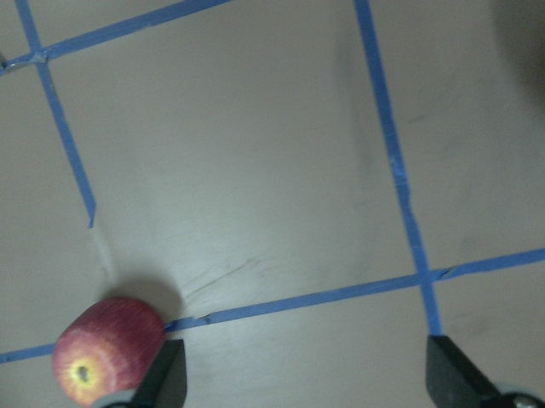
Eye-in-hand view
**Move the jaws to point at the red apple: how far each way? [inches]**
5.2 inches left; 2.3 inches down

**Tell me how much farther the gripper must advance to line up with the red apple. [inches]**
roughly 4.5 inches

